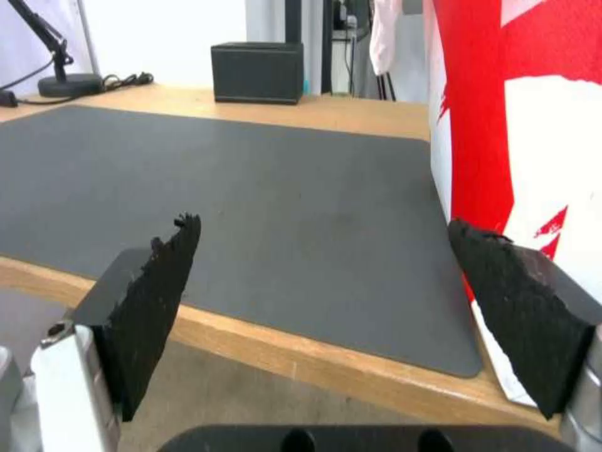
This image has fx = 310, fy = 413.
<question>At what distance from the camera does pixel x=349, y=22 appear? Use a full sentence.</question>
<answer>The range from the camera to pixel x=349, y=22 is 75.1in.</answer>
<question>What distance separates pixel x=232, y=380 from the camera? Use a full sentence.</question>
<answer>The photo places pixel x=232, y=380 at a depth of 47.7in.</answer>
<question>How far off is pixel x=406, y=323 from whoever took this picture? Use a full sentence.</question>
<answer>Pixel x=406, y=323 sits 10.1in from the camera.</answer>
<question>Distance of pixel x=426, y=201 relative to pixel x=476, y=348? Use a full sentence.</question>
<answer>The distance separating pixel x=476, y=348 and pixel x=426, y=201 is roughly 7.5in.</answer>
